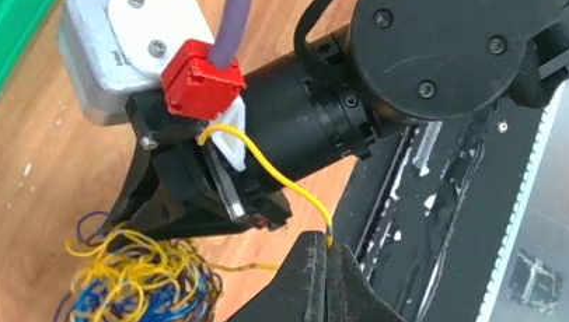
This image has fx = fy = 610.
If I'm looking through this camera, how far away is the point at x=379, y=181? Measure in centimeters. The camera is 50.7 centimeters from the point at x=379, y=181.
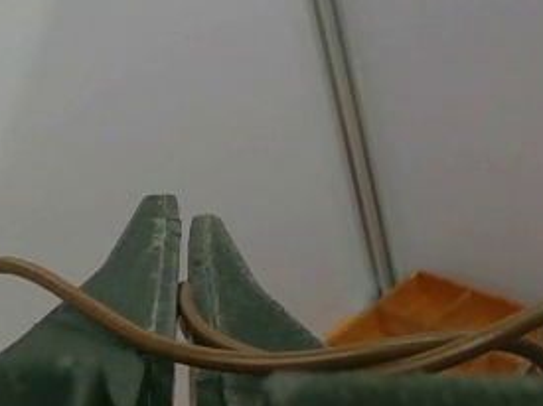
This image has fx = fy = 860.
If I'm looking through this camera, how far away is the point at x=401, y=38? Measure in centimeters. The camera is 100.4 centimeters from the point at x=401, y=38.
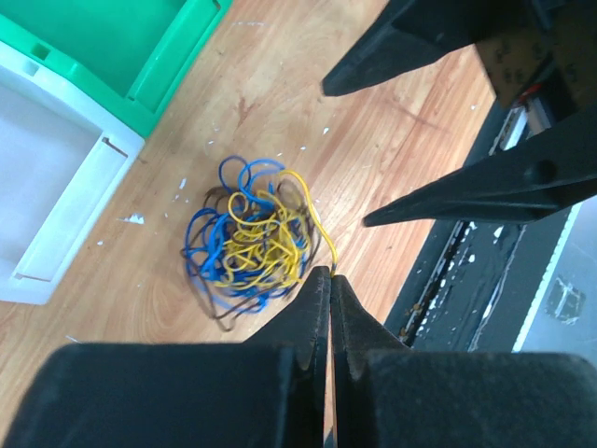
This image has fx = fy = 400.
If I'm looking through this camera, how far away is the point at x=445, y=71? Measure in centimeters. The camera is 38.4 centimeters from the point at x=445, y=71.
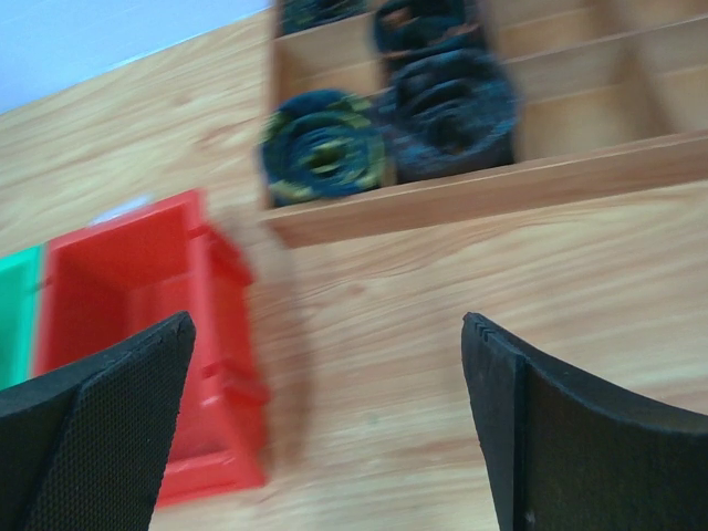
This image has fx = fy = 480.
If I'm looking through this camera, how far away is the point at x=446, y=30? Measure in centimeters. The camera is 32.8 centimeters from the point at x=446, y=30.
